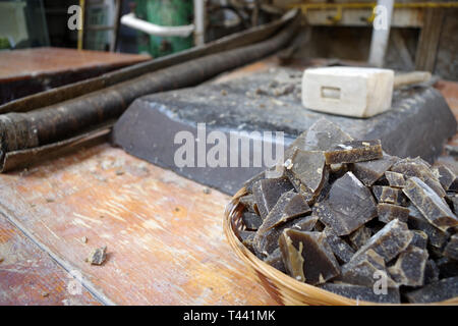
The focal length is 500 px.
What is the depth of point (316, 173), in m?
0.546
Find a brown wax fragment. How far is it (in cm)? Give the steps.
Position in the image: (363, 292)
Edge pixels: (320, 286), (400, 299)
Size in the image = sqrt((400 - 320)**2 + (299 - 286)**2) = 81 px
Actual size ~ 7.5 cm
Depth = focal length * actual size / size in the image = 500 * 7.5 / 81 = 46.3 cm
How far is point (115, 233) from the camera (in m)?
0.653
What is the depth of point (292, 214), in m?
0.518
